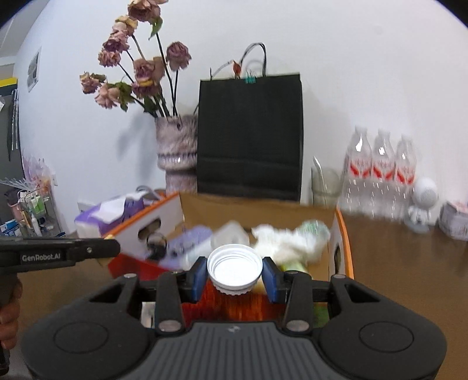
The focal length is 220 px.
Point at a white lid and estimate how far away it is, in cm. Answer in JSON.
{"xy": [234, 267], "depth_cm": 12.9}
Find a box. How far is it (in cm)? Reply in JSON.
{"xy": [340, 230], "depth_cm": 30.0}
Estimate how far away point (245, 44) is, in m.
0.47
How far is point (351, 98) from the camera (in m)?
0.43
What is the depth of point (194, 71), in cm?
55.7
